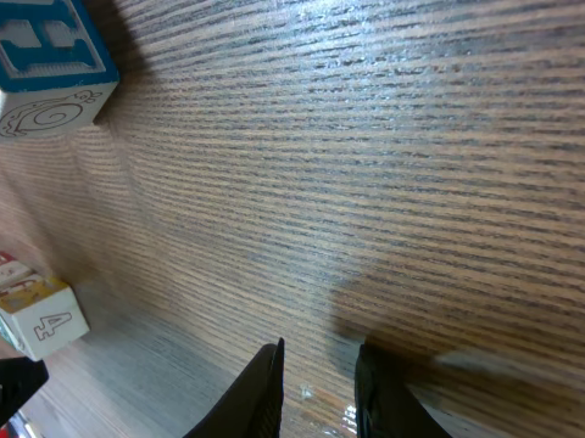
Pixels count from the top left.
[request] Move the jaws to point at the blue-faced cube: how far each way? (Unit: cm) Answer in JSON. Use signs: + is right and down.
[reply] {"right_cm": -7.2, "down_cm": -6.7}
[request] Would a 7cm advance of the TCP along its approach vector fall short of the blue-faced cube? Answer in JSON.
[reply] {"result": false}
